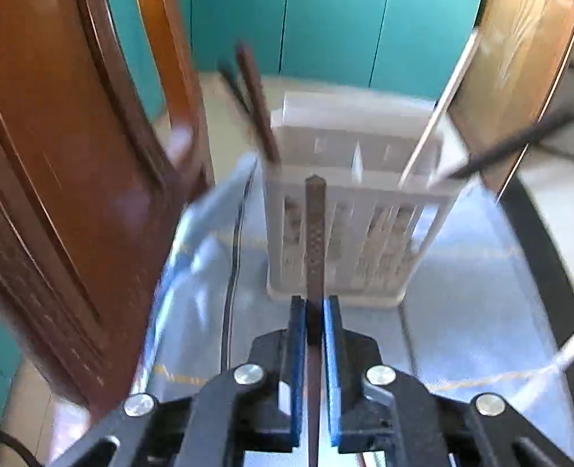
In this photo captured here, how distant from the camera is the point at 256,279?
36.1 centimetres

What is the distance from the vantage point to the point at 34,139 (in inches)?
5.87

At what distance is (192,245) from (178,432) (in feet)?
1.059

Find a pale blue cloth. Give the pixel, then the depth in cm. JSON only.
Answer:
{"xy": [471, 309], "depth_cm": 34.2}

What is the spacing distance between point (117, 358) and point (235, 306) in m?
0.141

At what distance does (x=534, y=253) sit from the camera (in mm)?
1000

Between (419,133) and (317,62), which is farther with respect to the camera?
(317,62)

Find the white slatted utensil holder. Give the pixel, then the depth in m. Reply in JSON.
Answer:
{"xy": [357, 217], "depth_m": 0.261}

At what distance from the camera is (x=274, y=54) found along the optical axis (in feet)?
4.900

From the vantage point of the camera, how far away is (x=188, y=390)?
27.4 centimetres

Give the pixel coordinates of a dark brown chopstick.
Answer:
(315,245)

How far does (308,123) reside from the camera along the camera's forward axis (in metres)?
0.285

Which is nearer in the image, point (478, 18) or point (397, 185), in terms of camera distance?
point (397, 185)

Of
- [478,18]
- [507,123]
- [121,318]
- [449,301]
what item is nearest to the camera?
[121,318]

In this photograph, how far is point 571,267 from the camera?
3.208ft

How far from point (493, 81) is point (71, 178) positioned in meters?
1.480

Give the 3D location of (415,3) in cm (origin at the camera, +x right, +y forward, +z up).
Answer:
(54.2, 122.1, 99.9)

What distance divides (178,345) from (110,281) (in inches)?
4.13

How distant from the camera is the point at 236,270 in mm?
365

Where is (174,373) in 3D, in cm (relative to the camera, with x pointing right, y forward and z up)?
(-10.0, 28.3, -12.3)
